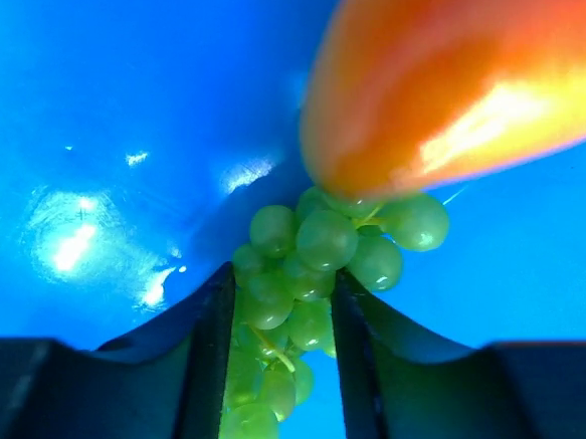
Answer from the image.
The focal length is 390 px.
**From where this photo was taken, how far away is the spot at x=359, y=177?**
Approx. 0.108 meters

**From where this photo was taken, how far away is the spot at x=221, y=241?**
Approx. 0.149 meters

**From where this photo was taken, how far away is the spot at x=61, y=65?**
Approx. 0.104 meters

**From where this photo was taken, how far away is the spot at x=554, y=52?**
Approx. 0.079 meters

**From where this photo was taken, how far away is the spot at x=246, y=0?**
Approx. 0.103 meters

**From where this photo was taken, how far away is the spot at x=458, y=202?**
Approx. 0.150 meters

